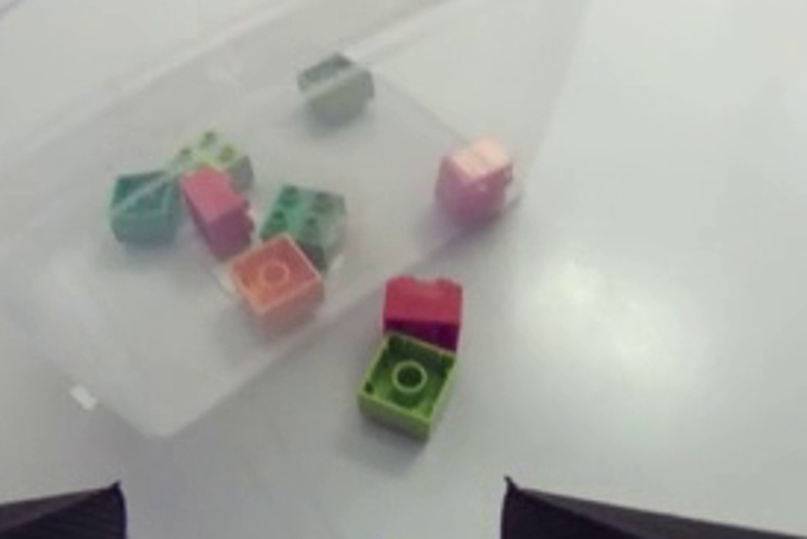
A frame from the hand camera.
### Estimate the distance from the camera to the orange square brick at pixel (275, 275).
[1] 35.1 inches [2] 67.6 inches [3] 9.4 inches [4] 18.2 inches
3

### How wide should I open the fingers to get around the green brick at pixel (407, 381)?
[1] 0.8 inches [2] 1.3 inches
2

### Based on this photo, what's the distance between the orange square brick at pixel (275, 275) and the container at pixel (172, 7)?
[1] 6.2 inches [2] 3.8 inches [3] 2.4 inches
1

